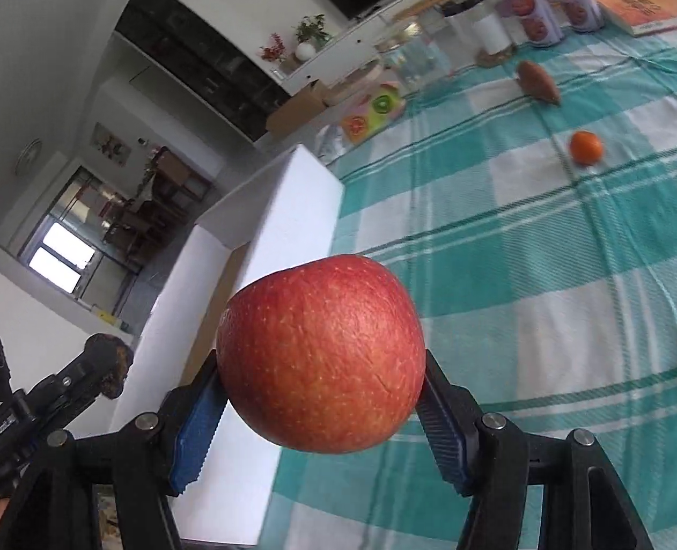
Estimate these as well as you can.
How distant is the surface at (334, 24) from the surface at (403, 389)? roughly 3.11 meters
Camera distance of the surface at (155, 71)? roughly 3.20 meters
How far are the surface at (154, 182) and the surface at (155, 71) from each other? roughly 1.54 meters
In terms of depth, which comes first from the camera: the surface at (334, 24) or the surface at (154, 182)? the surface at (334, 24)
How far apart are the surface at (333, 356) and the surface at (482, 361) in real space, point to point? roughly 0.19 meters
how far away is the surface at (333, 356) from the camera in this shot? roughly 0.07 meters
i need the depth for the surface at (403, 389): roughly 0.08 meters
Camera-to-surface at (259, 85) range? roughly 2.80 meters
